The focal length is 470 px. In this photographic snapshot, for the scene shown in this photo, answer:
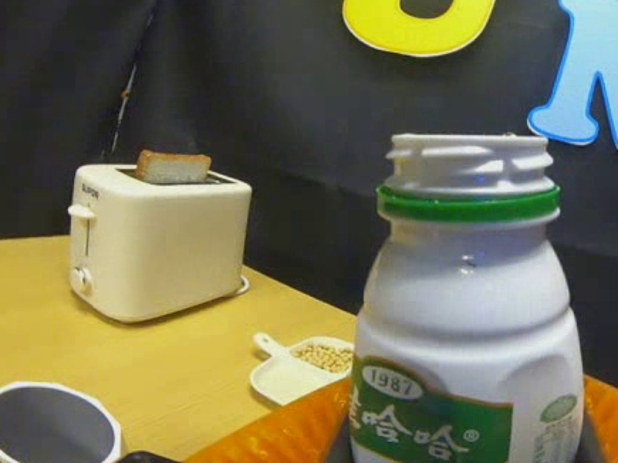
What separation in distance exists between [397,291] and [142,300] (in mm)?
467

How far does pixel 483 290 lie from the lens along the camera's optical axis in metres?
0.084

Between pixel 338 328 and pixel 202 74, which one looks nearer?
pixel 338 328

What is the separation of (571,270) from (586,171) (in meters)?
0.180

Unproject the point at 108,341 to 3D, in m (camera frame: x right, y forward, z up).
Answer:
(-0.225, 0.459, -0.133)

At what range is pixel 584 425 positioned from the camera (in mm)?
97

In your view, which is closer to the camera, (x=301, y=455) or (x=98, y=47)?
(x=301, y=455)

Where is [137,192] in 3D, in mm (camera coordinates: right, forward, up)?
(-184, 468, 41)

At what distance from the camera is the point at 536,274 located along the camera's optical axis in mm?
86

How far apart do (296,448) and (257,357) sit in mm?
399

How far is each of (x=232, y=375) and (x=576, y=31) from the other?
728 mm

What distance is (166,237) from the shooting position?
0.515 metres

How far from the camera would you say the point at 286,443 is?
0.355ft

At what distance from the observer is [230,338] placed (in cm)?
52.7

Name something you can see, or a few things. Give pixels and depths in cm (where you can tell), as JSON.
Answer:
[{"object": "uncapped bottle", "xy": [468, 374], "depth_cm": 8.2}, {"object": "cup", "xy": [46, 439]}]

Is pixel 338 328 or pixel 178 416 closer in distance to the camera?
pixel 178 416

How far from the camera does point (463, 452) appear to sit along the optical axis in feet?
0.278

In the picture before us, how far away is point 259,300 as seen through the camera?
0.657 m
